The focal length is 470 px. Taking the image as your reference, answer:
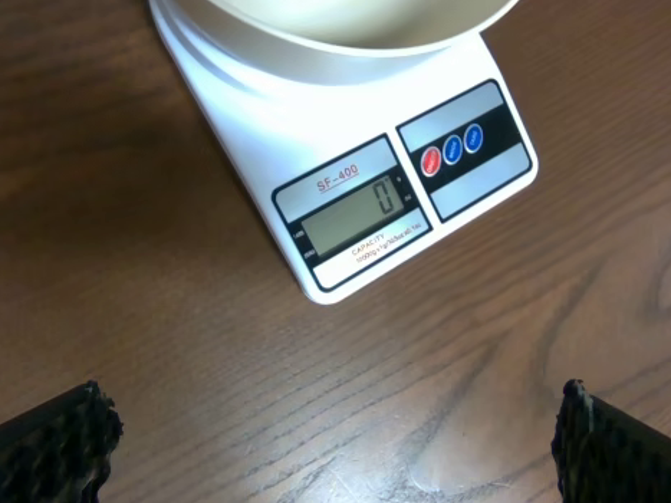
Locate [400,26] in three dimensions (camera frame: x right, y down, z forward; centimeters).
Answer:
(3.1, -10.6, 21.9)

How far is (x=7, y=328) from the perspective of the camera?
0.21m

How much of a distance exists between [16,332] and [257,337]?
0.11m

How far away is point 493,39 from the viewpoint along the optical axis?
0.28 meters

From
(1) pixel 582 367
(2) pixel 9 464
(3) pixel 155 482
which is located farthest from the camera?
(1) pixel 582 367

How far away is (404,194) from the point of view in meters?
0.24

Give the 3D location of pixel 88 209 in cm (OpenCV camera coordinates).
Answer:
(-11.6, -2.0, 22.0)

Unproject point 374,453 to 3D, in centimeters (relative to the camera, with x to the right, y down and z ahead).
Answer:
(2.0, 10.3, 23.7)

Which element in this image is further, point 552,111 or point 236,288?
point 552,111

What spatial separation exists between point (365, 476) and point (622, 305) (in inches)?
7.32

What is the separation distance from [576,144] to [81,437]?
29.9cm

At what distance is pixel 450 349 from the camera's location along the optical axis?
0.25 metres

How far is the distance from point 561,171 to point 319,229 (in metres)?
0.16

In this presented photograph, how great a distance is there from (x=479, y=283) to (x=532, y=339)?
4.6 cm

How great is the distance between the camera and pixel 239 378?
226 mm

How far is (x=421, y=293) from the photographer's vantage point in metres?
0.25

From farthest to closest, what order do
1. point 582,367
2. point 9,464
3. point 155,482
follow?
point 582,367
point 155,482
point 9,464

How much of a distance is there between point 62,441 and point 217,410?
148 millimetres

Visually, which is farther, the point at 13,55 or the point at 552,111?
the point at 552,111

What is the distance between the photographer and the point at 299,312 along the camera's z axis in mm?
237

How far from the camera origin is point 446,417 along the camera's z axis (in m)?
0.25

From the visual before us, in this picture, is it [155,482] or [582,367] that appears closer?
[155,482]

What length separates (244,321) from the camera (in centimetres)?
23.0
